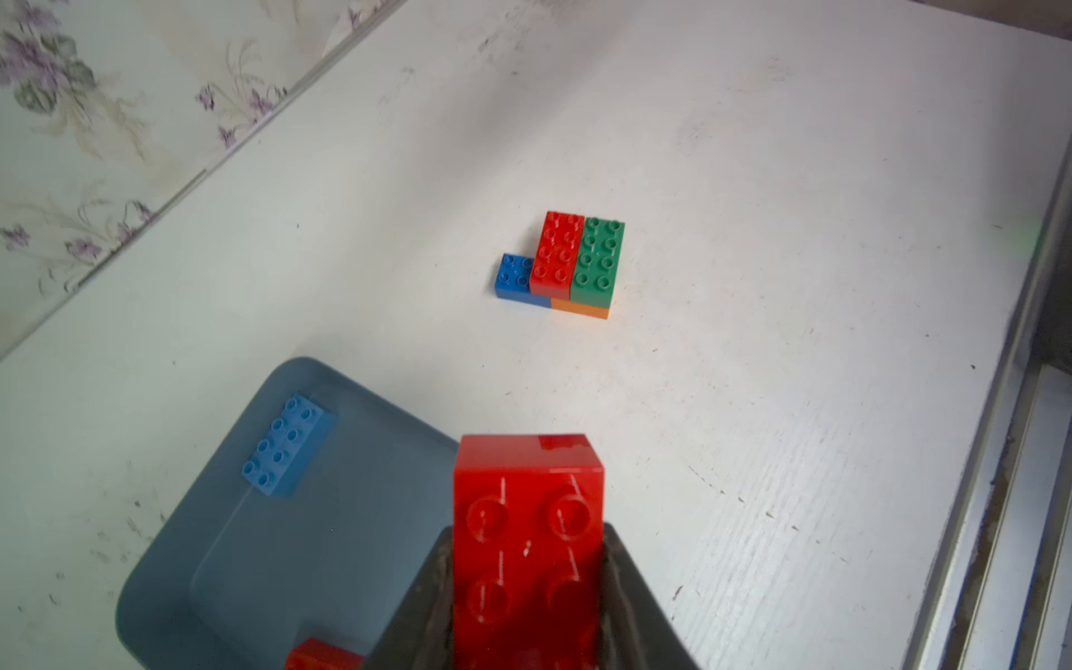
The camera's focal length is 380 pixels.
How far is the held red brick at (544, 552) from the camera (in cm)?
8.2
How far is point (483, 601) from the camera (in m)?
0.079
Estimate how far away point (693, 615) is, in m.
0.236
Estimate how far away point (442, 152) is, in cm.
39.9
